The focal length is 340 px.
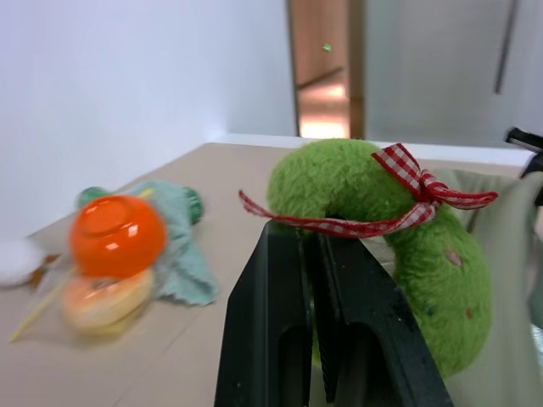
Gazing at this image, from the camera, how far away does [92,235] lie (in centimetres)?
32.6

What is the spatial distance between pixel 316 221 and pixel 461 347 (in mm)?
53

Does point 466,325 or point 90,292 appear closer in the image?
point 466,325

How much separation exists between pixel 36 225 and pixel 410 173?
2.022 ft

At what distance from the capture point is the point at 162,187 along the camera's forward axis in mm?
451

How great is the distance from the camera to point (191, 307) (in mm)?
346

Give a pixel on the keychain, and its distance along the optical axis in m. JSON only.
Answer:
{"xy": [340, 179], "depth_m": 0.084}

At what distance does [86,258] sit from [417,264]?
323mm

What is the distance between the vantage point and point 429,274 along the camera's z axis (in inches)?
3.44

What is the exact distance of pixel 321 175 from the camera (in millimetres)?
83

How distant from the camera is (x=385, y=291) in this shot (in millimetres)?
63

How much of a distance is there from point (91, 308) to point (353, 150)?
0.32 meters

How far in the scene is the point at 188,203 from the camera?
46.0cm

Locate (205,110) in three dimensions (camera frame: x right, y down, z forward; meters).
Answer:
(-0.169, -0.242, 0.863)

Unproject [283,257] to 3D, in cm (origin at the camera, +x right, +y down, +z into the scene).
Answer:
(0.3, 1.1, 6.8)

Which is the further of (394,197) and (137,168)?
(137,168)

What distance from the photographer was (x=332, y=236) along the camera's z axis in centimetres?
7.6

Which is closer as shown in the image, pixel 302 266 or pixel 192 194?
pixel 302 266
